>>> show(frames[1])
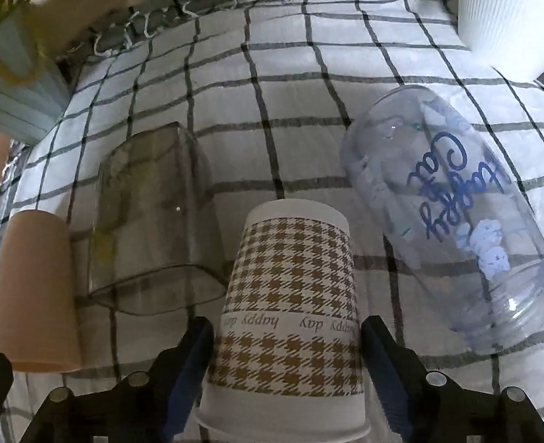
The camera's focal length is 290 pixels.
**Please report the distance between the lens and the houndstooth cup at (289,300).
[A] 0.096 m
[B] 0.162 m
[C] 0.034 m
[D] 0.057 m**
A

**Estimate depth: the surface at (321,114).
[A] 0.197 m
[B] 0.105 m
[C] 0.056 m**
A

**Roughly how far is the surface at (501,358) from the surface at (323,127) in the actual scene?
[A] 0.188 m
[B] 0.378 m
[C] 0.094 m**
A

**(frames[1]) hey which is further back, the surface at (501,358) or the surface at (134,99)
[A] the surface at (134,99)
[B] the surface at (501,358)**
A

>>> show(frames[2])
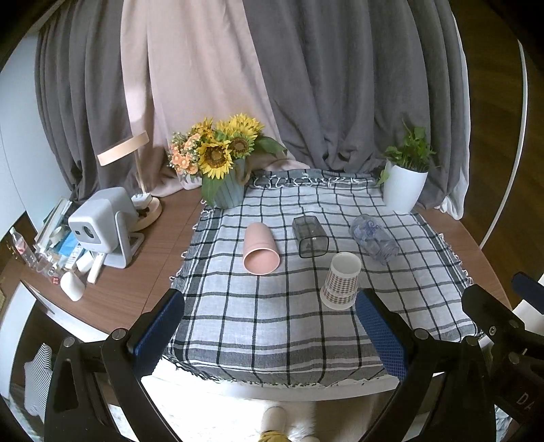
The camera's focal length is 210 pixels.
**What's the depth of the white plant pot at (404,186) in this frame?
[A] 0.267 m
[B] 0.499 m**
B

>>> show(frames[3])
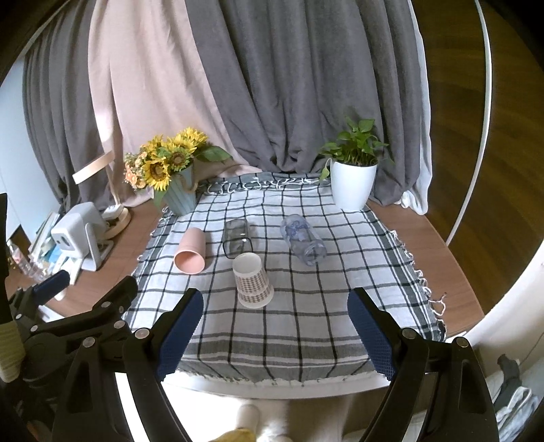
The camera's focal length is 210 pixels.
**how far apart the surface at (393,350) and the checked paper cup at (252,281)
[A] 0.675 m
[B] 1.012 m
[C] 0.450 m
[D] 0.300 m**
D

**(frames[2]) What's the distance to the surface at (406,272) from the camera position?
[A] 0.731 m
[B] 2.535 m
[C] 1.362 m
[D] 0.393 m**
D

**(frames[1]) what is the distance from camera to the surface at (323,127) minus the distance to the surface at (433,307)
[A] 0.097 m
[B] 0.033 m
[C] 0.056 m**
C

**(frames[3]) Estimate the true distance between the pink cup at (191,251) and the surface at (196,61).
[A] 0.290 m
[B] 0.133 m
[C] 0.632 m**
C

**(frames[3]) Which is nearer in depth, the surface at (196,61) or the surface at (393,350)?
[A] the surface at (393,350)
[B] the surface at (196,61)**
A

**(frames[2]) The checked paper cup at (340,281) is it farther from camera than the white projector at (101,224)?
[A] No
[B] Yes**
A

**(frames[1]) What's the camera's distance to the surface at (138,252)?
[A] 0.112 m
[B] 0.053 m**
A

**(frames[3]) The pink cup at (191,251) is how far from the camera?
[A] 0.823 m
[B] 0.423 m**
B

